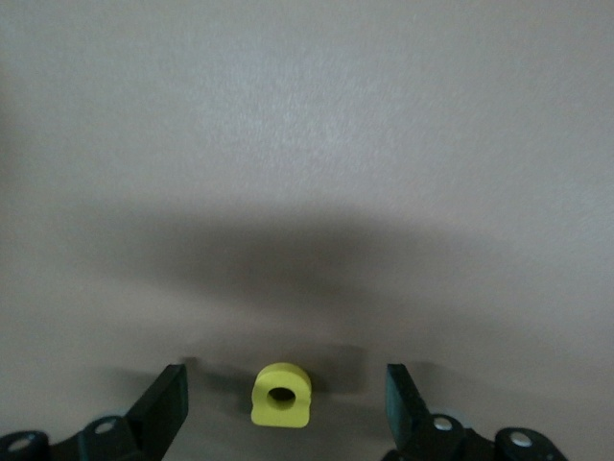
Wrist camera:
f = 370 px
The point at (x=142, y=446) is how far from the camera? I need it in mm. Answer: 111 millimetres
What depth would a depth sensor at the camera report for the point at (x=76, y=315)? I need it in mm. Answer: 153 millimetres
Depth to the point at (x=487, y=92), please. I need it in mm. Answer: 145 millimetres
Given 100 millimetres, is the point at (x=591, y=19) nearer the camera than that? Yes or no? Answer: No
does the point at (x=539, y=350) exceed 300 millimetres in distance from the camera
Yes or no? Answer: No
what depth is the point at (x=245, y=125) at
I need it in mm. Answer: 144 millimetres
